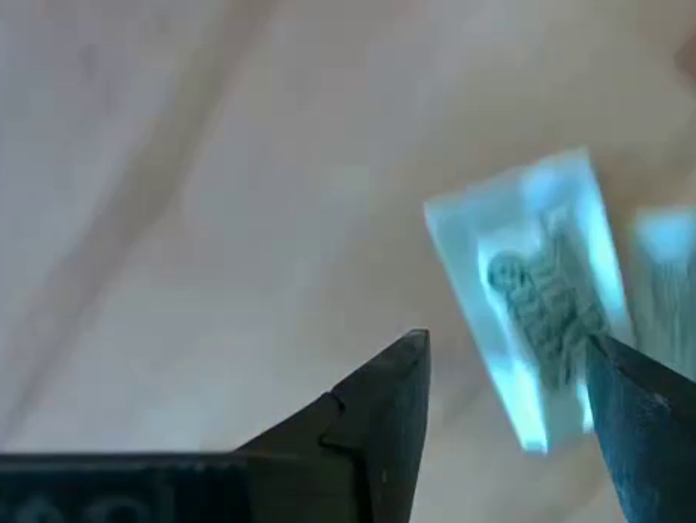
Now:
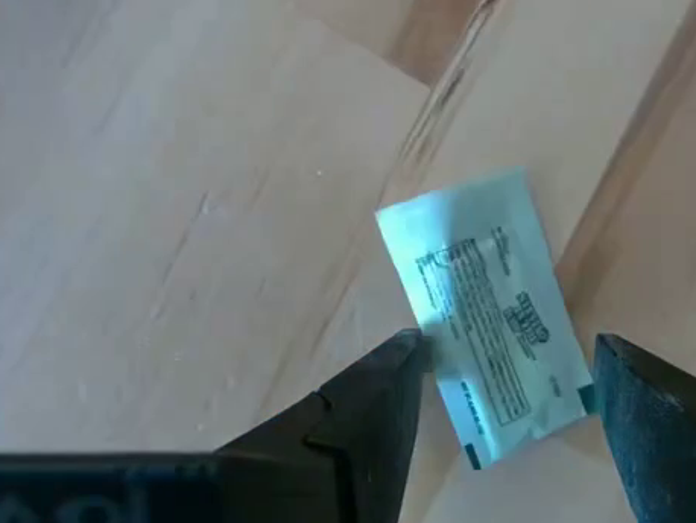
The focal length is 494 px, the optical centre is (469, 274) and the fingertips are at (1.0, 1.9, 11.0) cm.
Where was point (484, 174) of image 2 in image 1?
out of view
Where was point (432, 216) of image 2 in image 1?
[682, 233]
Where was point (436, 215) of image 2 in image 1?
[687, 233]
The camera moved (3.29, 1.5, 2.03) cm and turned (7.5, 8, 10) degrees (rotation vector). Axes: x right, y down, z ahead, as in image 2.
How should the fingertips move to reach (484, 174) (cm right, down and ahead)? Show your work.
Match in image 1: out of view, so can't triangulate
Depth ≈ 10.1 cm
Right of the camera = (x − centre x) × depth ÷ focal length = (484 − 469) × 10.1 ÷ 494 = 0.3 cm
Down from the camera = (y − centre y) × depth ÷ focal length = (174 − 274) × 10.1 ÷ 494 = -2.0 cm
Offset = (right, down, depth) − fingertips = (0.3, -2.0, 10.1) − (1.0, 1.9, 11.0) = (-0.7, -3.9, -0.9) cm
Would closing now pinch that exact spot? no
